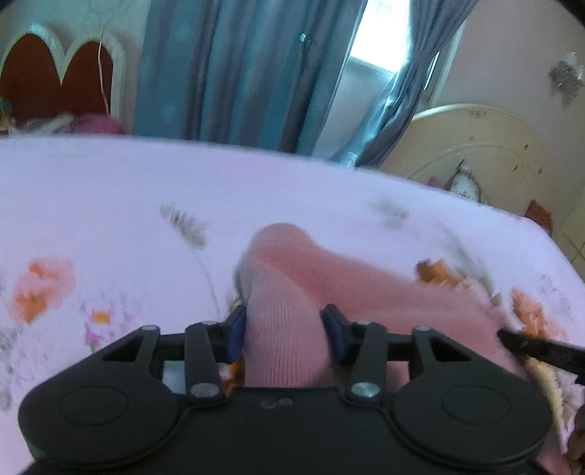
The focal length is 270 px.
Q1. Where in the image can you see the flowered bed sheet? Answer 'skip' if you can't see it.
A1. (x=109, y=190)

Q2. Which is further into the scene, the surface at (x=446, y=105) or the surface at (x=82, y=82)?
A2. The surface at (x=446, y=105)

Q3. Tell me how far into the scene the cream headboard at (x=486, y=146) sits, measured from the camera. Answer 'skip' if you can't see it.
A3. ~1.119 meters

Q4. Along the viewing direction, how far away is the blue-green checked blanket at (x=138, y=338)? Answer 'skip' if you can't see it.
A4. skip

